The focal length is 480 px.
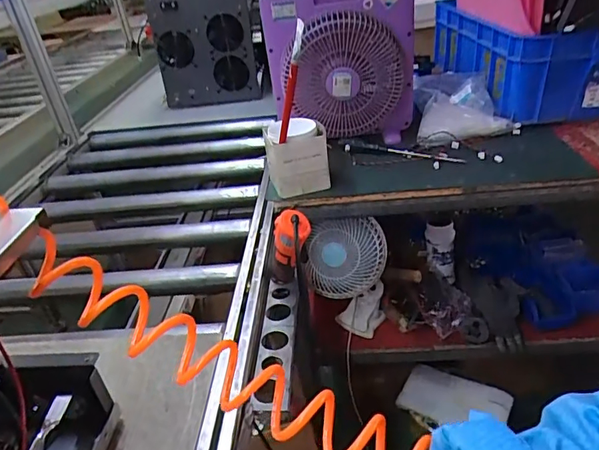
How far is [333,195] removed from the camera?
90.2 centimetres

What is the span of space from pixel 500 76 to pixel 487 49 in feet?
0.211

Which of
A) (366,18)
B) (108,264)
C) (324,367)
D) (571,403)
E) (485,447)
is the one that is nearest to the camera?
(485,447)

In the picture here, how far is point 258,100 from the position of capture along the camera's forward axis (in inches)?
54.99

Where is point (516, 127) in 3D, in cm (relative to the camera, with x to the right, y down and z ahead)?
(47.3, -21.2, 105.3)

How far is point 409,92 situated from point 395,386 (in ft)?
2.387

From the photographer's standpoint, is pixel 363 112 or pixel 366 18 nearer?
pixel 366 18

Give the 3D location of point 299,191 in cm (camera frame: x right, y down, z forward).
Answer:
(0.1, -6.2, 91.0)

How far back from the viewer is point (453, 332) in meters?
1.071

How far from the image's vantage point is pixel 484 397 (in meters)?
1.172

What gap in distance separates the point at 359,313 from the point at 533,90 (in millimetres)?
625

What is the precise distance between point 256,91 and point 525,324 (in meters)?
0.942

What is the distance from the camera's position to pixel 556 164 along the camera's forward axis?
2.957ft

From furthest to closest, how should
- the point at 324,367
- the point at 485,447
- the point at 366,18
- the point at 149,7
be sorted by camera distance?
the point at 149,7 > the point at 324,367 > the point at 366,18 > the point at 485,447

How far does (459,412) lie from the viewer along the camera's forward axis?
116.2 cm

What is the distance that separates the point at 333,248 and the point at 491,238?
54.5cm

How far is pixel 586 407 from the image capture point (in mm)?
357

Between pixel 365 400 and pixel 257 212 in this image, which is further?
pixel 365 400

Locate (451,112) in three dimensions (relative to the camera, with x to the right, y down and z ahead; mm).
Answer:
(331, -245, 1055)

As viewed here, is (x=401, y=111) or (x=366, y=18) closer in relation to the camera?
(x=366, y=18)

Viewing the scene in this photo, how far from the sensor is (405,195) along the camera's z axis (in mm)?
892

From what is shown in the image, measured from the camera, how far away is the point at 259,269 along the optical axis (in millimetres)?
790

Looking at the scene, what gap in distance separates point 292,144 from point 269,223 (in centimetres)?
15.4
